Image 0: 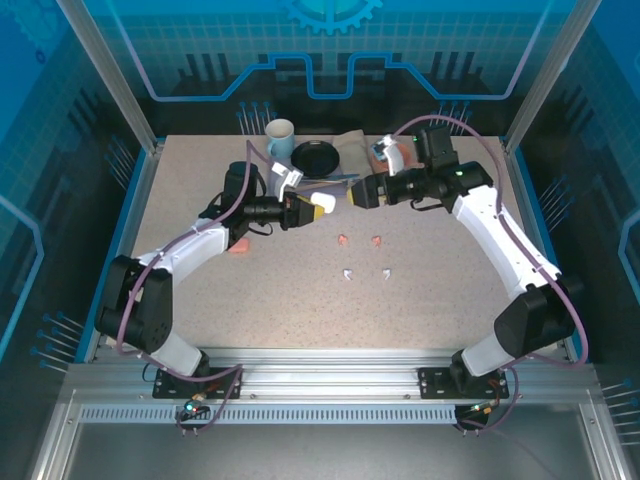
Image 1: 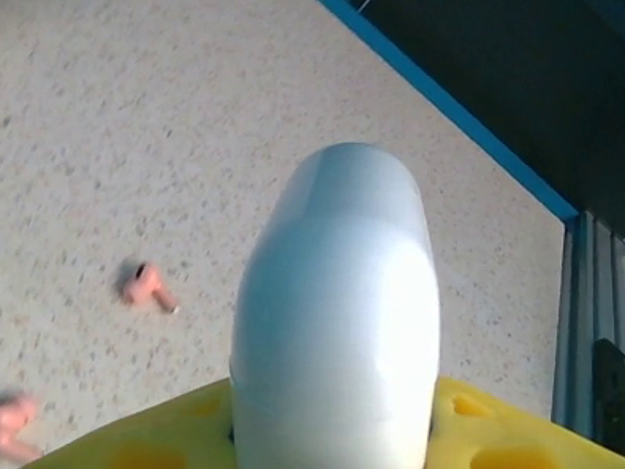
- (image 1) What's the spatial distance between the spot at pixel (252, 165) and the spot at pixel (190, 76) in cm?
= 8.6
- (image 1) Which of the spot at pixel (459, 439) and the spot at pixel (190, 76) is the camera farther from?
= spot at pixel (190, 76)
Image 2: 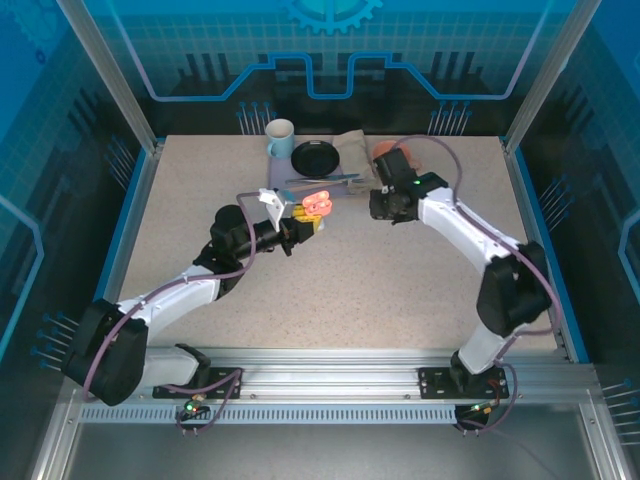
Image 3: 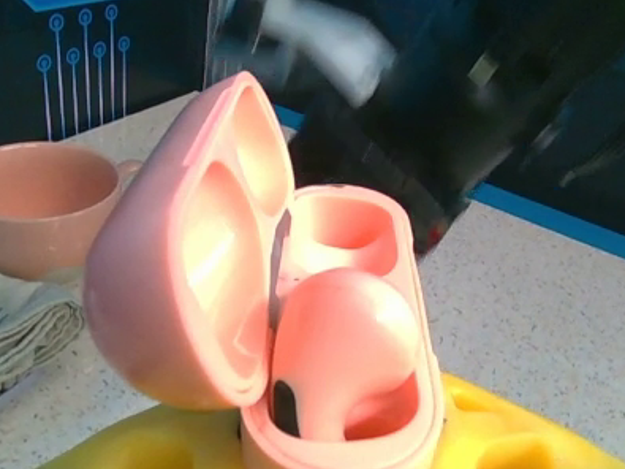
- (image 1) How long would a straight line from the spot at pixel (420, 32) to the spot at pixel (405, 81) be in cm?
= 8.1
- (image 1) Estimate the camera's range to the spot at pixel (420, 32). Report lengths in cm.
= 69.5
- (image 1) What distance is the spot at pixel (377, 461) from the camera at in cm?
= 5.9
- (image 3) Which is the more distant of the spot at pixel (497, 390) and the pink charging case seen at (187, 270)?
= spot at pixel (497, 390)
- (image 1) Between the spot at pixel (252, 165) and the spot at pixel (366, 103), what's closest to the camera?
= spot at pixel (252, 165)
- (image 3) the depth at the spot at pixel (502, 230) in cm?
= 64.6
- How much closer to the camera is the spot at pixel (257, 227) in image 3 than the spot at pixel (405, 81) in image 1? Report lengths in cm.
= 57.8
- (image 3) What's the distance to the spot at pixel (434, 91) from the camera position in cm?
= 20.9
